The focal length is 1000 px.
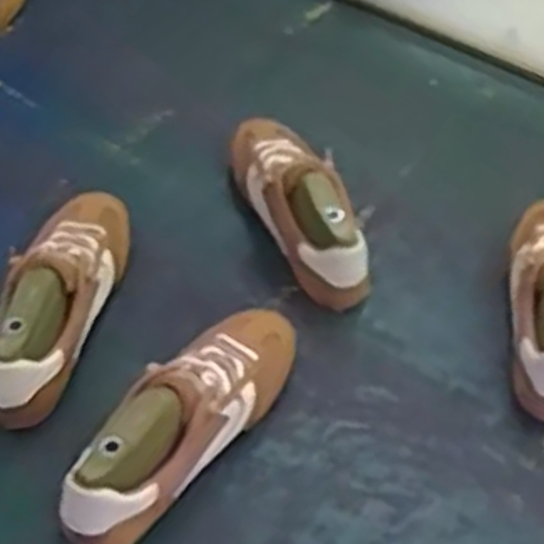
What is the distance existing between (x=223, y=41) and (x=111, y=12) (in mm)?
152

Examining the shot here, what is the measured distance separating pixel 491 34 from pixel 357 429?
62.7cm

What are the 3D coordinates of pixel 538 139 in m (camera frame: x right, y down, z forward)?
(0.303, -0.151, 1.119)

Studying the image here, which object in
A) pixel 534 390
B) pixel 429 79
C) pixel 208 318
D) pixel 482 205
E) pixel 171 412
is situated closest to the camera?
pixel 171 412

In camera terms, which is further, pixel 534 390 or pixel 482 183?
pixel 482 183

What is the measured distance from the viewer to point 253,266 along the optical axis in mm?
948

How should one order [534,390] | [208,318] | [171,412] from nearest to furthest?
[171,412] < [534,390] < [208,318]

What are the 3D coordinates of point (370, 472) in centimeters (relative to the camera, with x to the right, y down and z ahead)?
(7.9, 15.8, 79.8)

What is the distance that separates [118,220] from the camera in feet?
3.050

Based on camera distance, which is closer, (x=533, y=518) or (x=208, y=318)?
(x=533, y=518)

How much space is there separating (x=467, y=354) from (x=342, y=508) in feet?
0.650

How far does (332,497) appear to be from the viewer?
0.784m

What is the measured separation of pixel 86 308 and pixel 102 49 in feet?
1.523

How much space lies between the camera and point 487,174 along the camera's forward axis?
107.7 cm

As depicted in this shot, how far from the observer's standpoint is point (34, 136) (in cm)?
105.8

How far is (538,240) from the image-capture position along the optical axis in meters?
0.898

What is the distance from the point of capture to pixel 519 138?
1.119 meters

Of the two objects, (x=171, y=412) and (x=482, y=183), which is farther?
(x=482, y=183)

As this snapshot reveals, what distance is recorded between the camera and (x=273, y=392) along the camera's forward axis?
2.660ft

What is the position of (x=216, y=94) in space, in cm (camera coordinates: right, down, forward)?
(-6.3, -20.3, 113.4)

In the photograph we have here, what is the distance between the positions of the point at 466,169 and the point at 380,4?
0.310 meters

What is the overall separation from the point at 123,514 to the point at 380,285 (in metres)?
0.349

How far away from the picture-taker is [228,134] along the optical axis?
1.084 meters
